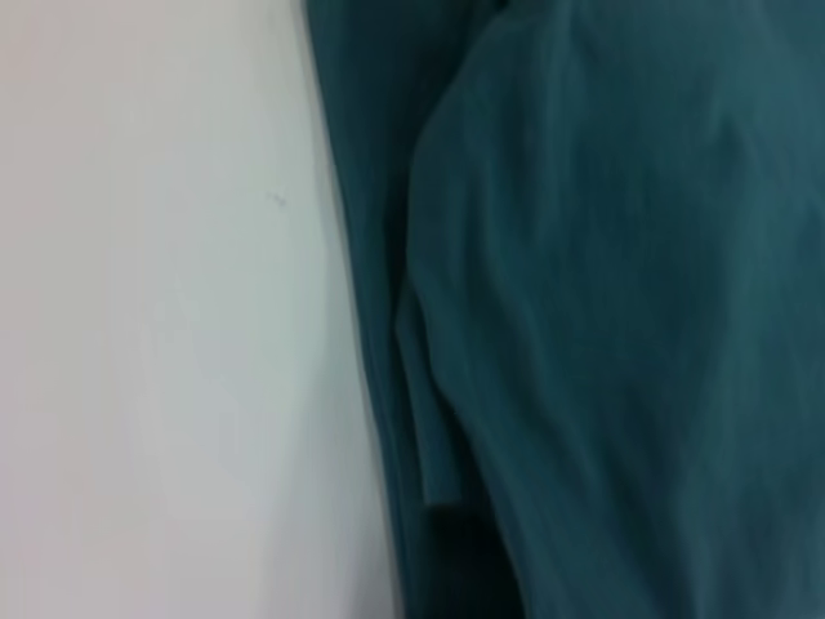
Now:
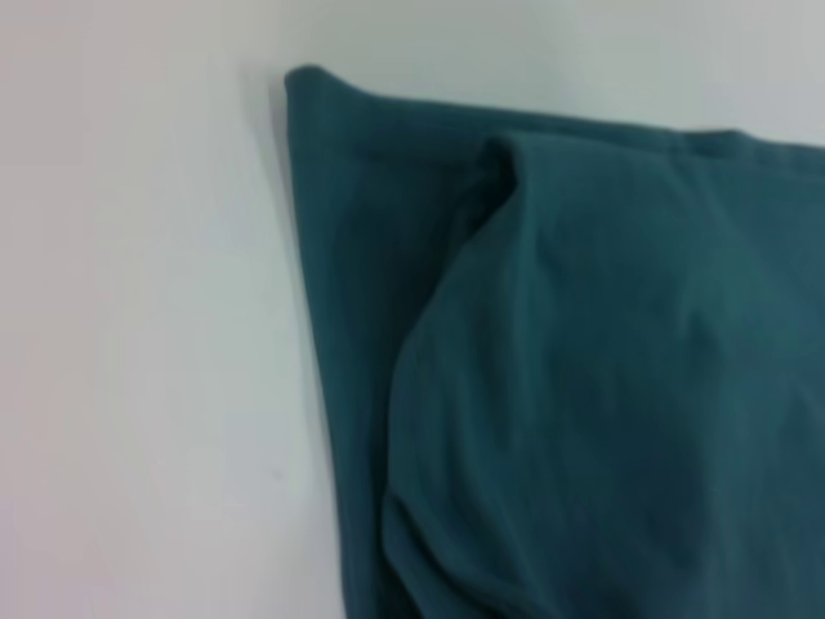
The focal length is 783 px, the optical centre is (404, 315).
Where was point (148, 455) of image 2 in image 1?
[151, 166]
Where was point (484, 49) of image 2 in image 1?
out of view
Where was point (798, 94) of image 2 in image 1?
out of view
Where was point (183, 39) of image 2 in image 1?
out of view
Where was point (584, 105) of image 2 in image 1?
out of view
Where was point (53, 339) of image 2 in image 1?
[45, 30]
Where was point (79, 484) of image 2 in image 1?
[78, 185]
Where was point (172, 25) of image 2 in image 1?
out of view
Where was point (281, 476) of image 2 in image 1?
[290, 206]
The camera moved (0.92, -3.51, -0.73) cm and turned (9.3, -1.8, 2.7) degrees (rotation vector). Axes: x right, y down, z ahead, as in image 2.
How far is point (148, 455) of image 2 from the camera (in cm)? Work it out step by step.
Same point in image 1: (151, 166)
Lens distortion: small
Without the rotation = (151, 166) rotated by (-9.3, 1.8, -2.7) degrees = (178, 307)
Disparity in y = 307 − 455 = -148 px
Pixels from centre = 307 − 315 = -8 px
Depth = (focal length × move down − pixels from centre × move ahead) ÷ disparity = (783 × (-3.51) − (-8) × (-0.73)) ÷ (-148) = (-2748.33 − 5.84) ÷ (-148) = -2754.17 ÷ (-148) = 18.6 cm
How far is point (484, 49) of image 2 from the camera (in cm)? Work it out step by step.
Same point in image 1: out of view, so can't triangulate
Depth by eye ≈ 28.6 cm
